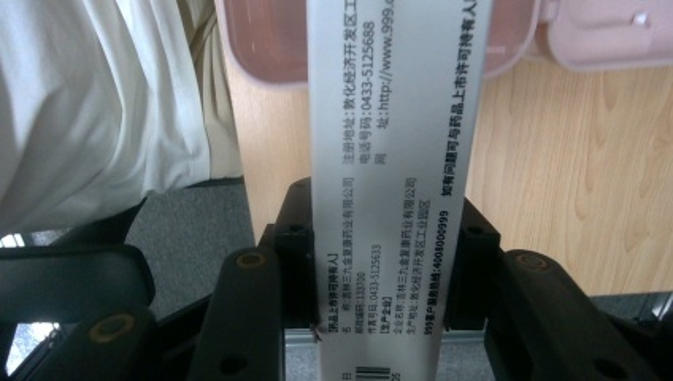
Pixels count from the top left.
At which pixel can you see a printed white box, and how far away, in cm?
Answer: (x=397, y=159), 6.6 cm
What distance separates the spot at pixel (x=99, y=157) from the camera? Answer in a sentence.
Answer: That's 33.0 cm.
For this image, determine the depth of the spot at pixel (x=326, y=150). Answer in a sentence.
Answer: The camera is 6.6 cm from the spot at pixel (x=326, y=150).
